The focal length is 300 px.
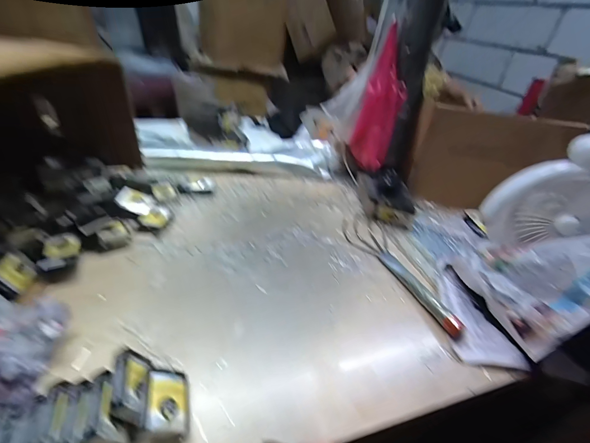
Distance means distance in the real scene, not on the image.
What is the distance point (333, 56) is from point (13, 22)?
2.028 m

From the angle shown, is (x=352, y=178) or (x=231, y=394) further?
(x=352, y=178)

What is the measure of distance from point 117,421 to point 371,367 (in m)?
0.331

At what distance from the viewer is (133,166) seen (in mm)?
756

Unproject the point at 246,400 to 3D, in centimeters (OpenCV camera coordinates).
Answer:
(-6.4, 23.5, 38.9)

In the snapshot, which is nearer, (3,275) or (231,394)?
(231,394)

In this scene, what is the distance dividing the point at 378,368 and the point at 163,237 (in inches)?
18.93

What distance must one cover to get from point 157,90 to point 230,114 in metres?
1.407

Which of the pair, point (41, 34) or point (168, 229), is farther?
point (41, 34)

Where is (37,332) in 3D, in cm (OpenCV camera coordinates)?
(-34.4, 14.9, 39.5)

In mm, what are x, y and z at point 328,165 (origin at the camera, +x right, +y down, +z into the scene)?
(105, -174, 921)

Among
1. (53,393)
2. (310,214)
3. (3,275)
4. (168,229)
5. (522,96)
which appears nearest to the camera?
(53,393)

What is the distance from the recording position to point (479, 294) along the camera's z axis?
0.530m

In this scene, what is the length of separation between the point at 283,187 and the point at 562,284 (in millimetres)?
615

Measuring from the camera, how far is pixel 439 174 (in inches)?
40.67

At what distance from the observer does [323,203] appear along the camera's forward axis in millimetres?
795

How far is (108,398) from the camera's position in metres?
0.334

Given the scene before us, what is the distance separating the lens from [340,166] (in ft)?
2.982

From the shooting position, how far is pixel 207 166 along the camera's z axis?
2.924 ft

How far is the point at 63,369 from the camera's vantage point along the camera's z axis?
0.399m

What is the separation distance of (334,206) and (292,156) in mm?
223

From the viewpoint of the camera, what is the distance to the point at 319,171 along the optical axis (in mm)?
897

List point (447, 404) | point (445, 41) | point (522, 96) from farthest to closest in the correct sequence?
point (445, 41)
point (522, 96)
point (447, 404)
